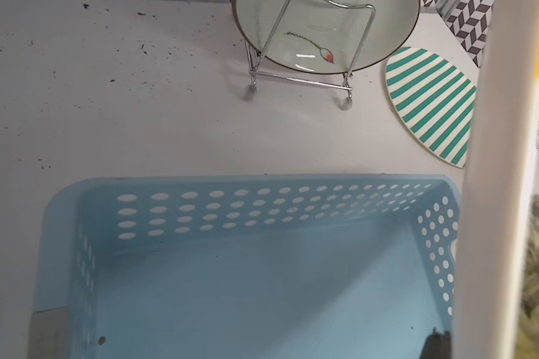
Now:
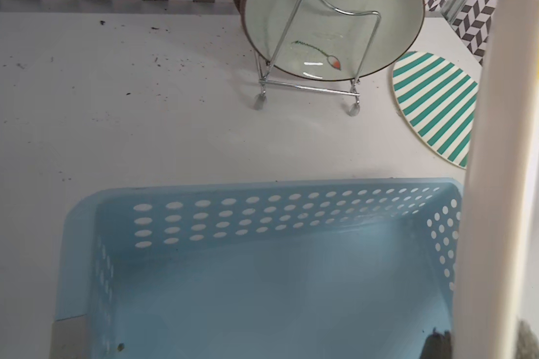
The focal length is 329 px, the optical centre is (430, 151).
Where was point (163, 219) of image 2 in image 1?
[148, 210]
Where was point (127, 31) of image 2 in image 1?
[112, 16]
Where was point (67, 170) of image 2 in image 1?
[46, 158]
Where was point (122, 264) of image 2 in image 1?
[103, 255]
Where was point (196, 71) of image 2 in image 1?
[184, 60]
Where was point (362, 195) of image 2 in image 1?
[353, 190]
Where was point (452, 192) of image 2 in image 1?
[444, 189]
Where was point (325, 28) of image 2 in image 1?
[319, 20]
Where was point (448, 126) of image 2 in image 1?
[440, 123]
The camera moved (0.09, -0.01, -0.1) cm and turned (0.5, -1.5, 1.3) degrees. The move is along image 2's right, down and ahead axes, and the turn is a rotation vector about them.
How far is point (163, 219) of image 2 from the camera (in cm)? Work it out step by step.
In image 1: (148, 210)
Lens distortion: small
Corrected for the turn = (148, 210) rotated by (-0.5, 1.5, -1.3) degrees = (164, 218)
Parallax in x = 164 − 163 = 1 px, too small to triangulate
Depth by eye ≈ 23.0 cm
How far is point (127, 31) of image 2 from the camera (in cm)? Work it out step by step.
In image 1: (112, 16)
Lens distortion: small, but non-square pixels can throw off triangulation
Depth by eye ≈ 34.5 cm
